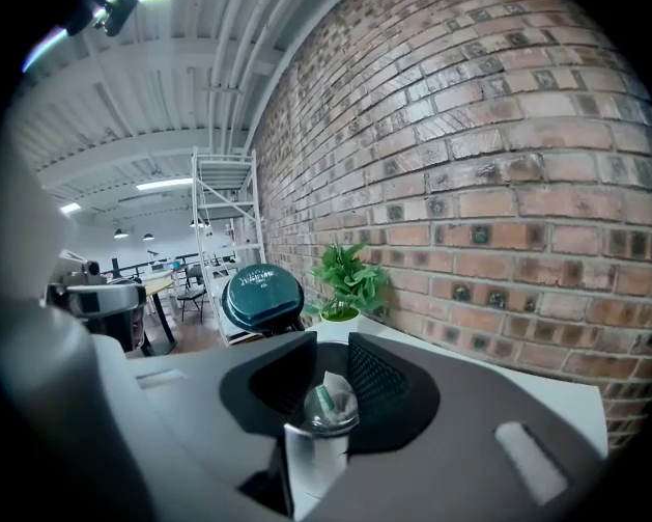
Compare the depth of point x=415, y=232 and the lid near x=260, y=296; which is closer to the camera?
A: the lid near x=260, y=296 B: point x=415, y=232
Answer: A
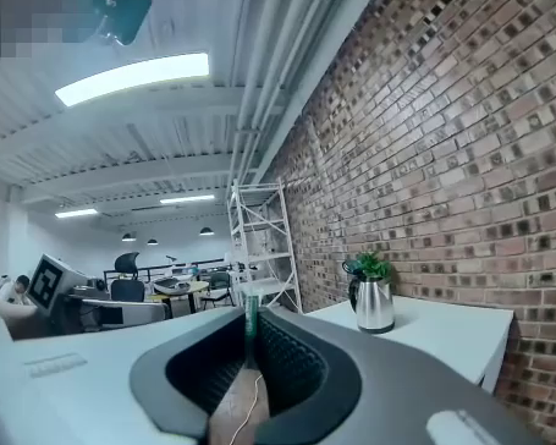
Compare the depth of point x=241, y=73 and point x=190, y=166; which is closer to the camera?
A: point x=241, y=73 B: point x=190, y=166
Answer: A
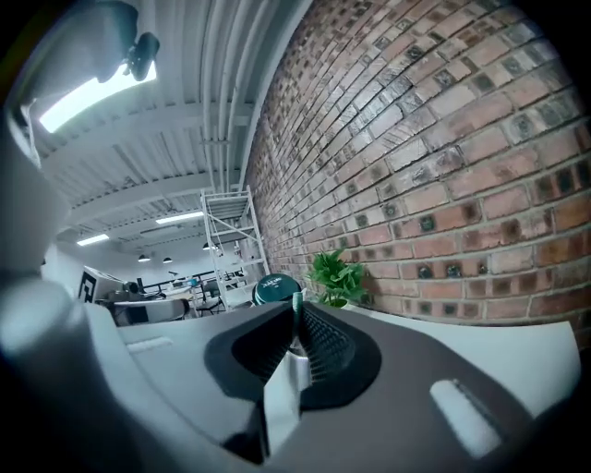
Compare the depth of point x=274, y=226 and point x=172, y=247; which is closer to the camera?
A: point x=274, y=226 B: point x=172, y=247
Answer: A
